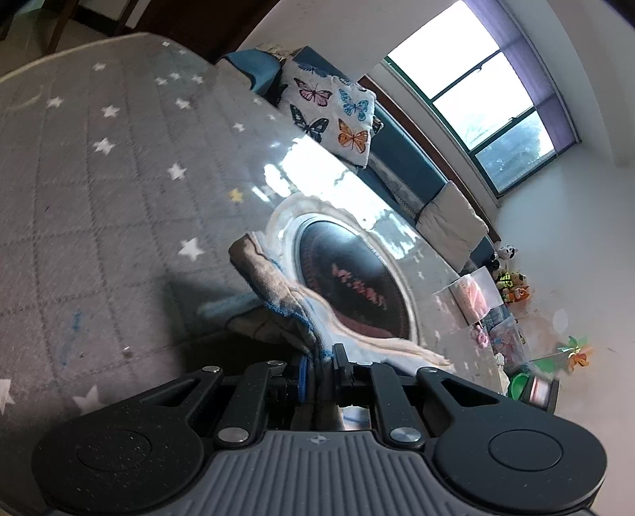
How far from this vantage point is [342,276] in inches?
15.70

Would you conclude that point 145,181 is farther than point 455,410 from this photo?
Yes

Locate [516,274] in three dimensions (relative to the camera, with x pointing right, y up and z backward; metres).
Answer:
(1.712, 0.036, -2.128)

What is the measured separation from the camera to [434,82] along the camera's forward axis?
206.5 centimetres

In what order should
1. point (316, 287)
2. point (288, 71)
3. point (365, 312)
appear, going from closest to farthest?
1. point (316, 287)
2. point (365, 312)
3. point (288, 71)

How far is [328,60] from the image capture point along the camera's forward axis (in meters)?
1.531

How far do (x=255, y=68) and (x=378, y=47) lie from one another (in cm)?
97.6

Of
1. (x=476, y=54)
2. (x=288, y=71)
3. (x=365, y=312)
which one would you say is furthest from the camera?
(x=476, y=54)

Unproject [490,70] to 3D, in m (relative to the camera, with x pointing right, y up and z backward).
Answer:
(1.576, 1.900, -1.842)

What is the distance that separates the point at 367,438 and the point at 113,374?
173 mm

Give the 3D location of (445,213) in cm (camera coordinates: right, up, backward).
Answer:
(93.6, 47.9, -198.6)

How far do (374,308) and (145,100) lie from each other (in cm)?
43.6

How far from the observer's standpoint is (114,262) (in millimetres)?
188

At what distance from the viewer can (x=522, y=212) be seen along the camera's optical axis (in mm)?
2418

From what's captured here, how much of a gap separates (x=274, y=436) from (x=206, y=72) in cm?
60.8

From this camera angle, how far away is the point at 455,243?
2063mm

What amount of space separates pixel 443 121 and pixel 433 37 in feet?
2.743

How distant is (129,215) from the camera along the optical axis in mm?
214

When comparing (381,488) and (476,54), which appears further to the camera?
(476,54)

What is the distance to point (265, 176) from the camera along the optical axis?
0.388 meters

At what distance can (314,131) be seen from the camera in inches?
53.97

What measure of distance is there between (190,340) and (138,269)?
0.070 m
